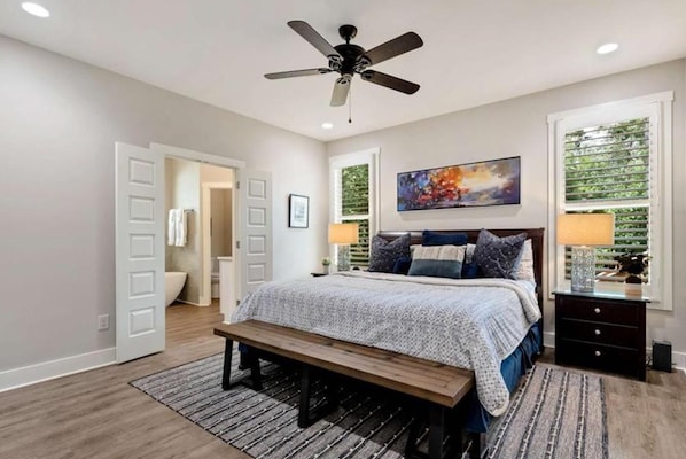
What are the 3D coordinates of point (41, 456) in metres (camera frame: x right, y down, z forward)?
(-1.62, 1.22, 1.86)

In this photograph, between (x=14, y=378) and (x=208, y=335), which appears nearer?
(x=14, y=378)

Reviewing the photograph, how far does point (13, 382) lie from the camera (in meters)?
2.71

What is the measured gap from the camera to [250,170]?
4536 mm

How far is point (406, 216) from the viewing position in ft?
15.6

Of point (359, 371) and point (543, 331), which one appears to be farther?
point (543, 331)

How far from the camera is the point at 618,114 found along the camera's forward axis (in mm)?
3284

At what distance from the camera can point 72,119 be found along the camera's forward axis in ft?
10.1

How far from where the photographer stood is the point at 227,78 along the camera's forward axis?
3.45 metres

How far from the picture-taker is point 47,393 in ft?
8.63

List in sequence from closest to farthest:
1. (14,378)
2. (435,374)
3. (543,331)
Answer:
(435,374), (14,378), (543,331)

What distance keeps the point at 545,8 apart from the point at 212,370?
380cm

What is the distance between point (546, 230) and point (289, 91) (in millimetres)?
3136

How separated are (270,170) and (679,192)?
4.42 m

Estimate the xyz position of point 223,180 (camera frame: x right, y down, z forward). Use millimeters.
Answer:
(-2126, -862, 6152)

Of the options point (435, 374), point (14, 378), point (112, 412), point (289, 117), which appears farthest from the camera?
point (289, 117)

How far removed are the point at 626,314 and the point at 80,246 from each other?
4.72 m

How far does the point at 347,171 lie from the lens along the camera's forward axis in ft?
18.3

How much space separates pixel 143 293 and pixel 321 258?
108 inches

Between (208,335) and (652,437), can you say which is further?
(208,335)

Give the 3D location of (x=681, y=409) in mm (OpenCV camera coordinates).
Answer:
(2252, 1193, 2238)

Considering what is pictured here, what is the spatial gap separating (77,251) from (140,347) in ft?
3.50

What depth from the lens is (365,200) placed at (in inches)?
208
